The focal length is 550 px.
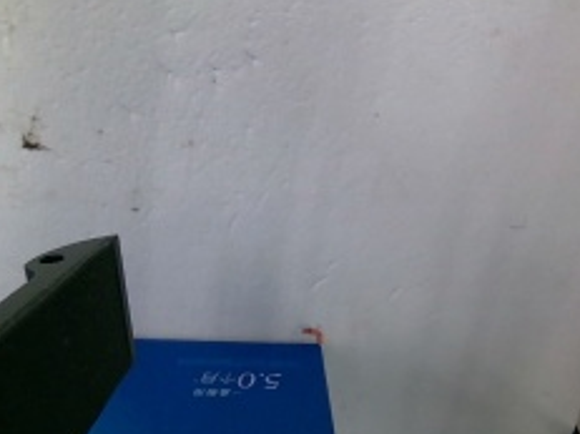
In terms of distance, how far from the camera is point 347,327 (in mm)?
242

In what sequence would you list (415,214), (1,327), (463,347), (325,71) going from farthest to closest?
(463,347) → (415,214) → (325,71) → (1,327)

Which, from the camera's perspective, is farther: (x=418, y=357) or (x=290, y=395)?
(x=418, y=357)

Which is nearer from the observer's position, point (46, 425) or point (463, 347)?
point (46, 425)

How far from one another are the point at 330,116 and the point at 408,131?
0.031m

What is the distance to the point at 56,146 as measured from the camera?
0.210m

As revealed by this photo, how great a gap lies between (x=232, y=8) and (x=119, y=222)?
91 millimetres

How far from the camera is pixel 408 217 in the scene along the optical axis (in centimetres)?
22.5

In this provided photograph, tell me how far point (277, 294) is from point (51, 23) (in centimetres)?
13.0

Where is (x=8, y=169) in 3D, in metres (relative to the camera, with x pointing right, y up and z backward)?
(-0.103, 0.017, -0.212)

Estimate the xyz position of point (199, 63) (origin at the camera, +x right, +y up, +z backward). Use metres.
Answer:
(-0.032, 0.055, -0.202)

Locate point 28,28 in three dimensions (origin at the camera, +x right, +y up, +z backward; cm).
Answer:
(-8.8, 6.3, -19.6)

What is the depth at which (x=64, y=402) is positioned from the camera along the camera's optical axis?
79 millimetres

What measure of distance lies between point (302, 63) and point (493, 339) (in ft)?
0.501

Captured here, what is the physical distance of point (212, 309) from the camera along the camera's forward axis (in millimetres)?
236

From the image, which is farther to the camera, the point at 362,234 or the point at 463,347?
the point at 463,347

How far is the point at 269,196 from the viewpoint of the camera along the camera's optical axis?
0.721 ft

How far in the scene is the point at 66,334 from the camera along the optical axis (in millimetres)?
80

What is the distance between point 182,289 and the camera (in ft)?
0.761

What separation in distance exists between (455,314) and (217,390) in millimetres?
111

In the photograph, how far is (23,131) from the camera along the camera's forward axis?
8.18 inches

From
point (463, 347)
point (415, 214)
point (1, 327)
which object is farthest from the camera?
point (463, 347)
